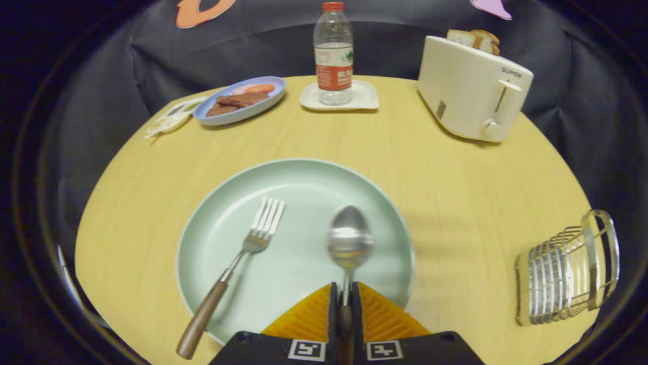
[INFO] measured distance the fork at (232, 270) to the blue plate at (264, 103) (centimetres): 30.5
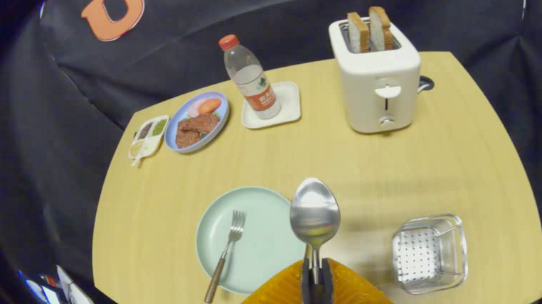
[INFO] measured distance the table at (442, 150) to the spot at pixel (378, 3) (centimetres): 52.2
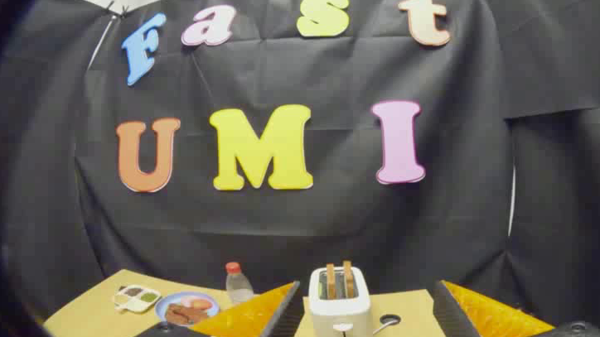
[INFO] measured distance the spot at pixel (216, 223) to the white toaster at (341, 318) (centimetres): 60.7
